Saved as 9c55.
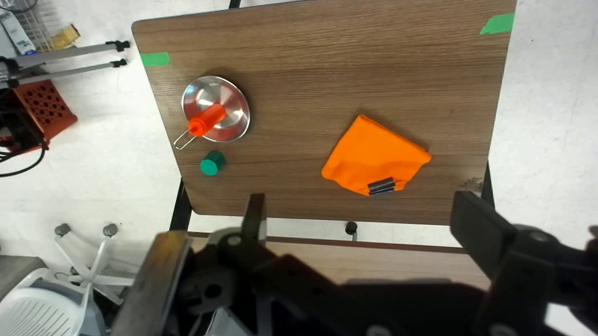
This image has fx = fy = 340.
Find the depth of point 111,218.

Around 212.2 centimeters.

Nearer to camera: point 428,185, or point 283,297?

Point 283,297.

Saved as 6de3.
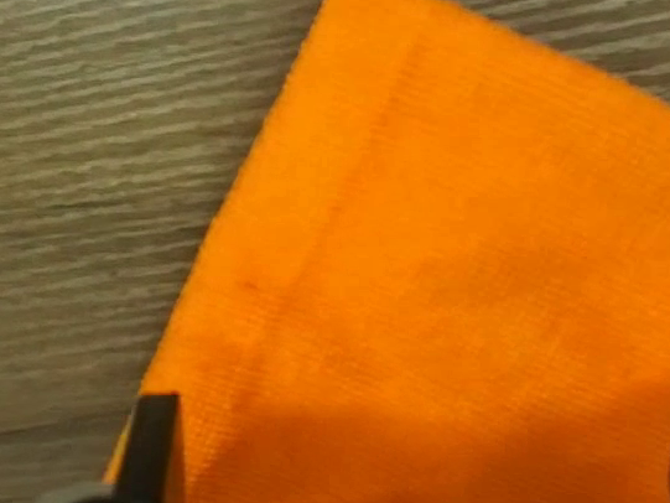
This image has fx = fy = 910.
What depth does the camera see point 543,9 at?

Around 20.5 centimeters.

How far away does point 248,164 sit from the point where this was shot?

Around 19.9 centimeters.

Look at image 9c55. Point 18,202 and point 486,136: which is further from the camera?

Point 18,202.

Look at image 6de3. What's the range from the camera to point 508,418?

Around 20.0 centimeters.

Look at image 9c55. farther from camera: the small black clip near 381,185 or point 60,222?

Point 60,222.

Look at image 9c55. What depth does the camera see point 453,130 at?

Around 60.1 centimeters.

